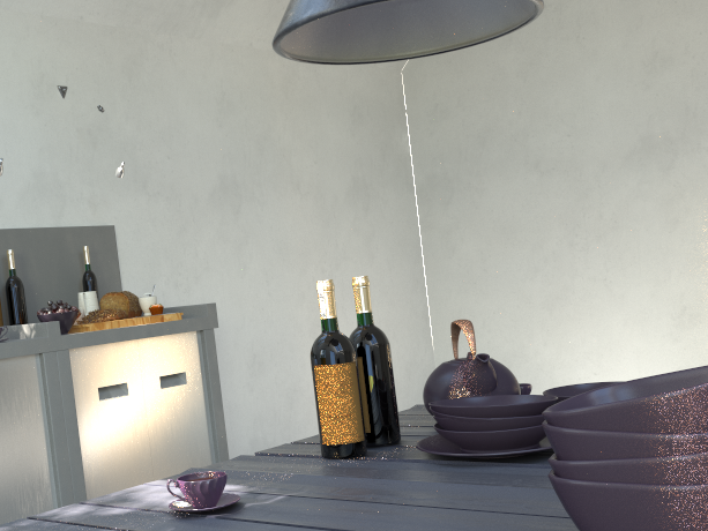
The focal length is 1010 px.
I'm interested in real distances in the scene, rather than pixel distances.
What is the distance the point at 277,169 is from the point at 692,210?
2.09 metres

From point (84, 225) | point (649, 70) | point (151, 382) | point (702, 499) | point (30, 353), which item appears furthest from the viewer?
point (649, 70)

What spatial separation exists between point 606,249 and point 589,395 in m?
4.47

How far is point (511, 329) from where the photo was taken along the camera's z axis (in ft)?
19.4

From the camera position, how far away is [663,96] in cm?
534

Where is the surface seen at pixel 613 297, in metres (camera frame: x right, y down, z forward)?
(1.37, 0.17, 5.55)

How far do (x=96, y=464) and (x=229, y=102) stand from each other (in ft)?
7.15

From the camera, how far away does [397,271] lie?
601 cm

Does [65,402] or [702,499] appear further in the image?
[65,402]

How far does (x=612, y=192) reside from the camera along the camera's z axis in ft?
18.1

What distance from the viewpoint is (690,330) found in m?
5.32

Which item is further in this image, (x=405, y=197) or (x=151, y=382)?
(x=405, y=197)

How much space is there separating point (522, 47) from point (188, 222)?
7.41ft

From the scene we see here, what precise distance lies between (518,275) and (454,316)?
49cm

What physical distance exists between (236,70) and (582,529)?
4.22 meters

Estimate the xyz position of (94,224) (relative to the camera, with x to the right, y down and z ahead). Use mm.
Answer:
(-1108, -176, 4233)

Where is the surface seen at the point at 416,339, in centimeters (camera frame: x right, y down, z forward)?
(36, 45, 609)

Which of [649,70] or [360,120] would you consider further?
[360,120]

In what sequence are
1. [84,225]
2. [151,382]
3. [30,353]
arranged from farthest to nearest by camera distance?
[84,225]
[151,382]
[30,353]

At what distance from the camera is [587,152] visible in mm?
5592

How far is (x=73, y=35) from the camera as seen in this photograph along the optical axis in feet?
14.0

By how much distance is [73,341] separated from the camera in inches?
134

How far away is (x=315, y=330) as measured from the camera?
17.5ft
